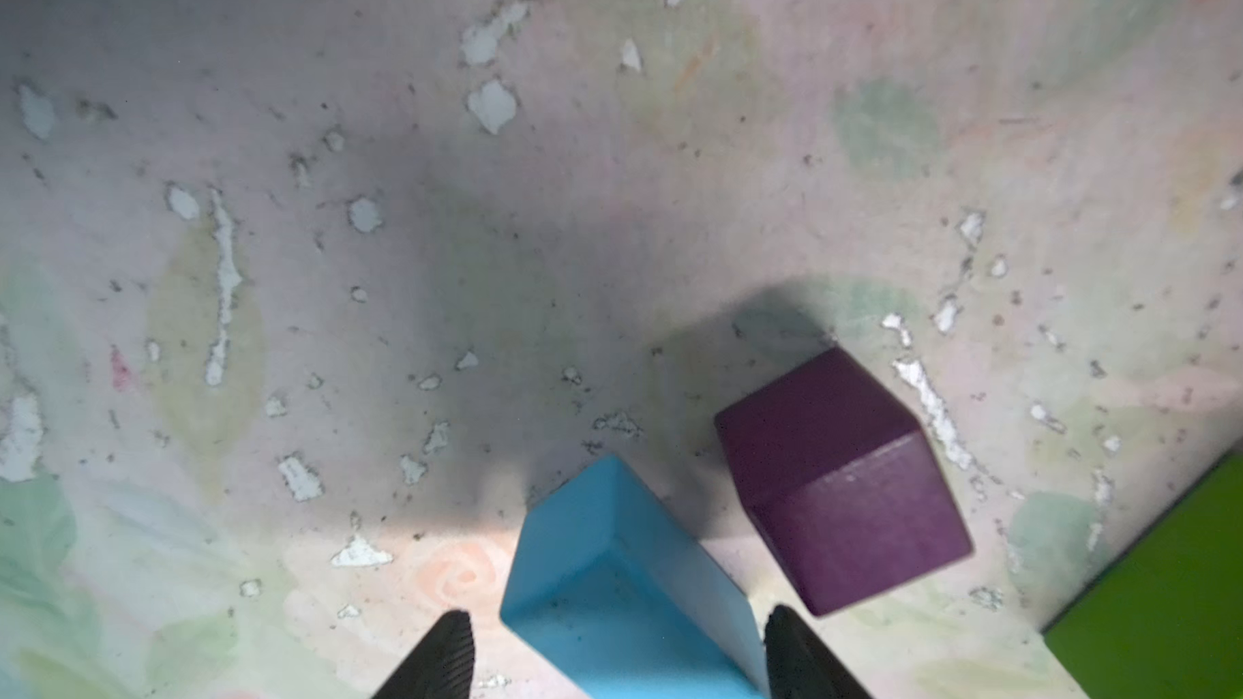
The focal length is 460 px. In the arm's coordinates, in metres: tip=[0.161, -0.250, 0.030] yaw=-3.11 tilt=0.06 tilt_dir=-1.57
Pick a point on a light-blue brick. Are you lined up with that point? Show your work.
Light-blue brick: pixel (640, 640)
Where the gripper would land: (620, 605)
Error right in the picture ~ 0.004 m
Error up in the picture ~ 0.004 m
Picture right, in the arm's axes = (cos(yaw), sin(yaw)) = (cos(-3.11), sin(-3.11)) = (-1.000, -0.032)
Picture up, in the arm's axes = (-sin(yaw), cos(yaw)) = (0.032, -1.000)
Move = error right * picture right + error up * picture up = 0.004 * (-1.000, -0.032) + 0.004 * (0.032, -1.000) = (-0.004, -0.004) m
New position = tip + move = (0.161, -0.250) + (-0.004, -0.004) = (0.157, -0.254) m
Length of the move = sqrt((-0.004)**2 + (-0.004)**2) = 0.006 m
Lined up (within 0.02 m)? 0.006 < 0.02, so yes
